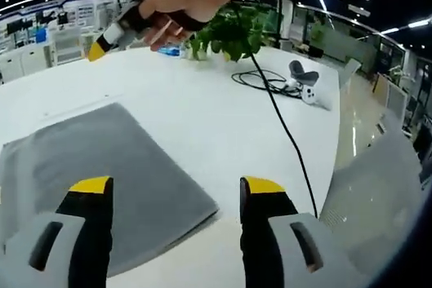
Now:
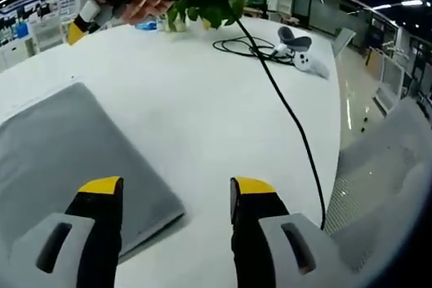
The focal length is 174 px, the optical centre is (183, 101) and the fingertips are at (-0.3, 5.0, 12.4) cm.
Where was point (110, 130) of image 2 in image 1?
[149, 145]
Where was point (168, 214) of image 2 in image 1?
[203, 213]
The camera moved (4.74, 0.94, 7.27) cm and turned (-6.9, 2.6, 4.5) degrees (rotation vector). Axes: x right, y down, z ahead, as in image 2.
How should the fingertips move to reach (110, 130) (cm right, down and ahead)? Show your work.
In image 1: (149, 145)
Lens distortion: too large to triangulate
Depth by eye ≈ 25.2 cm
Right of the camera ≈ -11.4 cm
Down from the camera ≈ 4.6 cm
From the fingertips = (right, down, depth) - fingertips = (-11.4, 4.6, 25.2) - (-0.3, 5.0, 12.4) = (-11.1, -0.4, 12.8) cm
Would the fingertips close on that exact spot? no
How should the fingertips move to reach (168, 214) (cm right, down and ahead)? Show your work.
In image 1: (203, 213)
Lens distortion: too large to triangulate
Depth by eye ≈ 15.2 cm
Right of the camera ≈ -1.5 cm
Down from the camera ≈ 11.8 cm
From the fingertips = (right, down, depth) - fingertips = (-1.5, 11.8, 15.2) - (-0.3, 5.0, 12.4) = (-1.2, 6.8, 2.8) cm
Would the fingertips close on that exact spot? no
